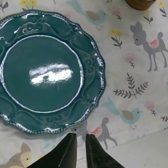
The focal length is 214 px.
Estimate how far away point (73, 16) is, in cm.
38.5
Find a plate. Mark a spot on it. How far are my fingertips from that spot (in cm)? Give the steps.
Where the fingertips would meet: pixel (79, 137), depth ≈ 14.9 cm
Plate: pixel (40, 72), depth ≈ 35.2 cm
Forward = object depth - fingertip depth = 35.2 - 14.9 = 20.3 cm
Right of the fingertips ≈ -7.4 cm
Down from the fingertips ≈ -8.6 cm
Total distance = √(forward² + right² + down²) = √(20.3² + (-7.4)² + (-8.6)²) = 23.3 cm
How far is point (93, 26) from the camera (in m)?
0.394
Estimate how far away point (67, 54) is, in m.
0.368
